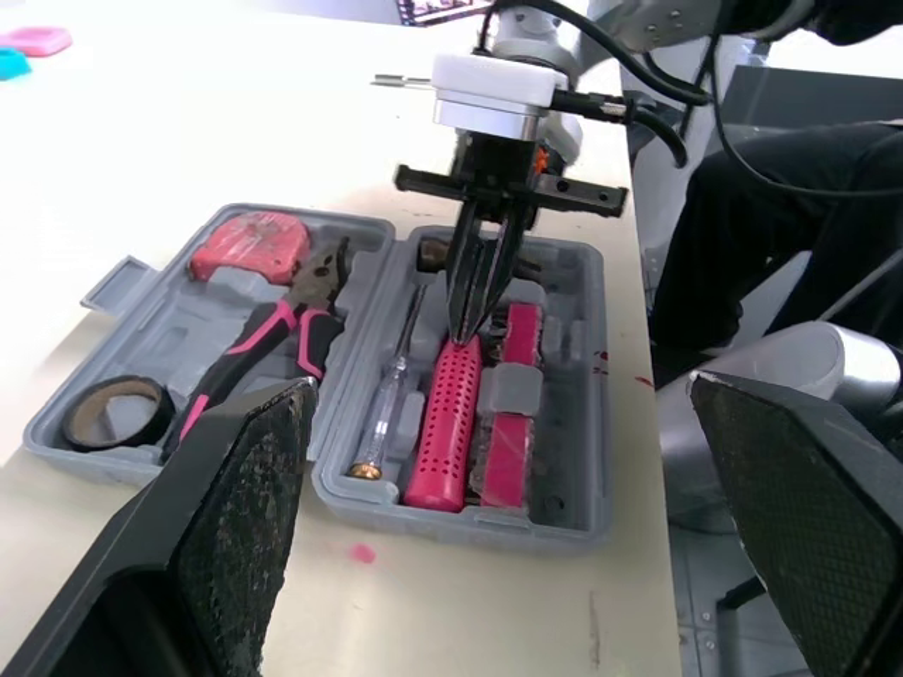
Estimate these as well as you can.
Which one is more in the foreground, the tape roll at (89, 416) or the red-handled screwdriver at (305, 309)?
the tape roll
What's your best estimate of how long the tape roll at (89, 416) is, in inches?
1.8 inches
